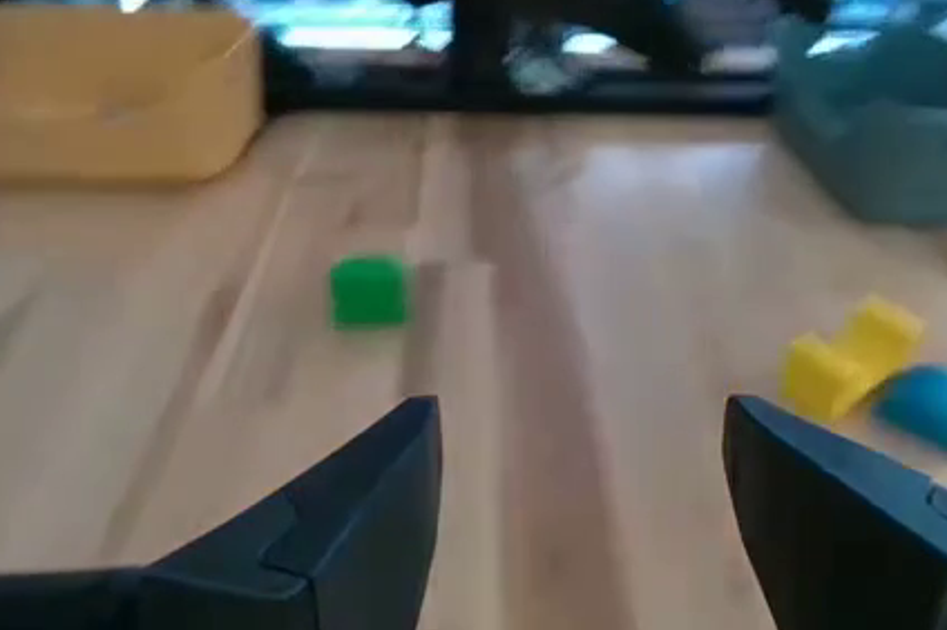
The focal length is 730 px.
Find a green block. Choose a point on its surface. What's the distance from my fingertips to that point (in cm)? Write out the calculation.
Where the fingertips would meet: at (593, 425), depth ≈ 10.9 cm
Green block: at (367, 275), depth ≈ 34.5 cm
Ahead = object depth - fingertip depth = 34.5 - 10.9 = 23.6 cm
Right of the fingertips ≈ -8.4 cm
Down from the fingertips ≈ -3.0 cm
Distance = √(ahead² + right² + down²) = √(23.6² + (-8.4)² + (-3.0)²) = 25.2 cm
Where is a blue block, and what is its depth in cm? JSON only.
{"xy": [928, 403], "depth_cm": 30.4}
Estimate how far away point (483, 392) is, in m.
0.327
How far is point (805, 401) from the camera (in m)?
0.322
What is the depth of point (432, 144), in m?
0.542
